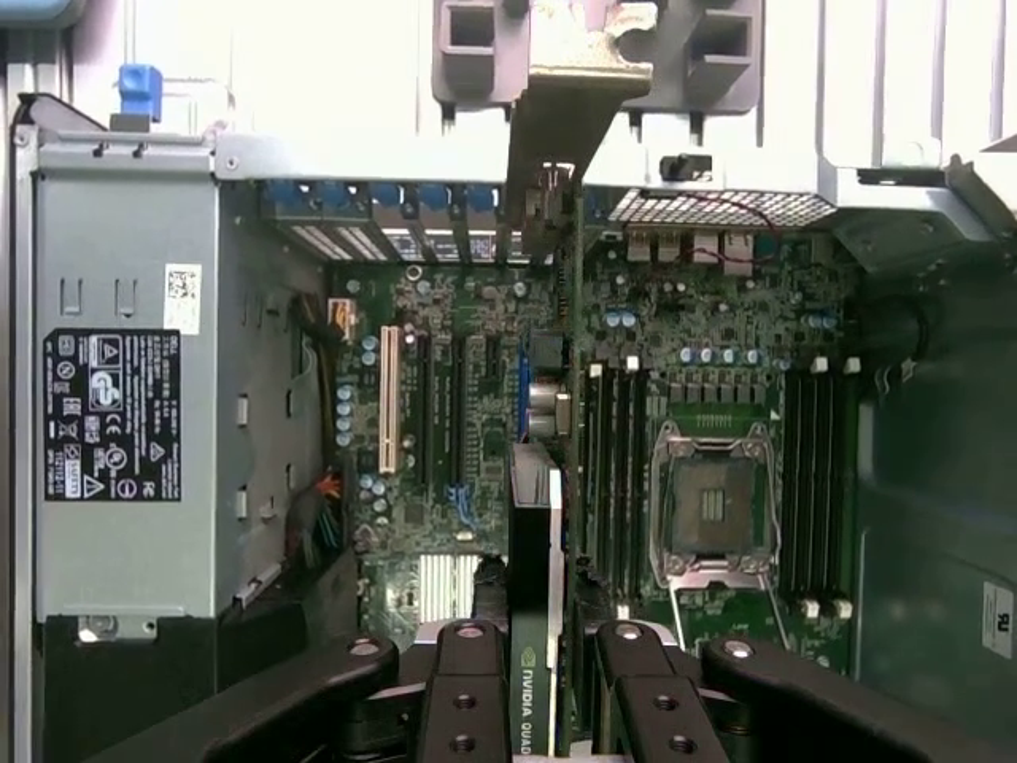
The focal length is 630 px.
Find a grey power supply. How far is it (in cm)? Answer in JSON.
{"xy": [129, 431], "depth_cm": 23.1}
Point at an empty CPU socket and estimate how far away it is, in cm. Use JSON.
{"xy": [711, 506], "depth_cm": 38.3}
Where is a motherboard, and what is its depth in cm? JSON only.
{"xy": [636, 414], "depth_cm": 38.1}
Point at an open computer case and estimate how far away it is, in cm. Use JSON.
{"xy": [922, 479], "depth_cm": 33.0}
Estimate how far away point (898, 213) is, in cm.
25.6
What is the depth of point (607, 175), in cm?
22.9
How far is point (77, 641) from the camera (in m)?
0.23
